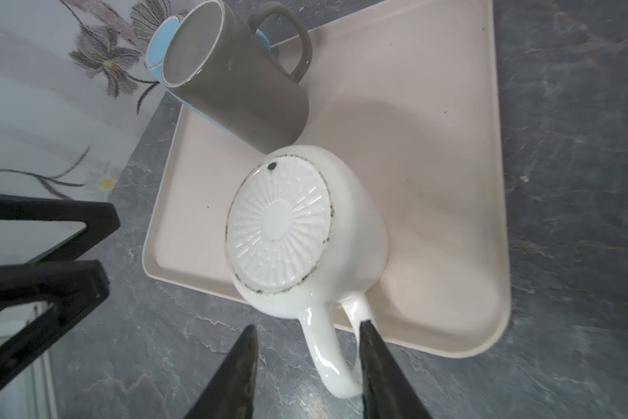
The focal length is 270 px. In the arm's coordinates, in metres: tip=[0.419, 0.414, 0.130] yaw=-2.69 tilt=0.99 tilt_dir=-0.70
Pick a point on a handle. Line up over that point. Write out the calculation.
Handle: pixel (341, 379)
Going straight down, the gripper lands at: (389, 324)
Gap right in the image ≈ -0.004 m
Gap up in the image ≈ -0.018 m
Image right, in the arm's axes = (cos(yaw), sin(yaw)) = (cos(-2.69), sin(-2.69)) = (-0.900, -0.436)
Image up, in the arm's axes = (-sin(yaw), cos(yaw)) = (0.436, -0.900)
Move = gap right × image right + gap up × image up = -0.004 × (-0.900, -0.436) + (-0.018) × (0.436, -0.900) = (-0.004, 0.018) m
Target = tip + move = (0.419, 0.414) + (-0.004, 0.018) = (0.415, 0.432) m
Length of the move = √((-0.004)² + 0.018²) = 0.018 m
Already lined up (within 0.02 m)? 0.018 < 0.02, so yes
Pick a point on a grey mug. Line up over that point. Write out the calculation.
Grey mug: pixel (221, 72)
Going straight down, the gripper lands at: (389, 324)
Gap right in the image ≈ -0.073 m
Gap up in the image ≈ 0.160 m
Image right, in the arm's axes = (cos(yaw), sin(yaw)) = (cos(-2.69), sin(-2.69)) = (-0.900, -0.436)
Image up, in the arm's axes = (-sin(yaw), cos(yaw)) = (0.436, -0.900)
Move = gap right × image right + gap up × image up = -0.073 × (-0.900, -0.436) + 0.160 × (0.436, -0.900) = (0.135, -0.112) m
Target = tip + move = (0.419, 0.414) + (0.135, -0.112) = (0.554, 0.302) m
Length of the move = √(0.135² + (-0.112)²) = 0.175 m
Already lined up (within 0.02 m)? 0.175 ≥ 0.02, so no
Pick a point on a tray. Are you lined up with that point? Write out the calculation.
Tray: pixel (398, 83)
Going straight down, the gripper lands at: (389, 324)
Gap right in the image ≈ 0.032 m
Gap up in the image ≈ 0.178 m
Image right, in the arm's axes = (cos(yaw), sin(yaw)) = (cos(-2.69), sin(-2.69)) = (-0.900, -0.436)
Image up, in the arm's axes = (-sin(yaw), cos(yaw)) = (0.436, -0.900)
Move = gap right × image right + gap up × image up = 0.032 × (-0.900, -0.436) + 0.178 × (0.436, -0.900) = (0.049, -0.174) m
Target = tip + move = (0.419, 0.414) + (0.049, -0.174) = (0.468, 0.240) m
Length of the move = √(0.049² + (-0.174)²) = 0.181 m
Lined up (within 0.02 m)? 0.181 ≥ 0.02, so no
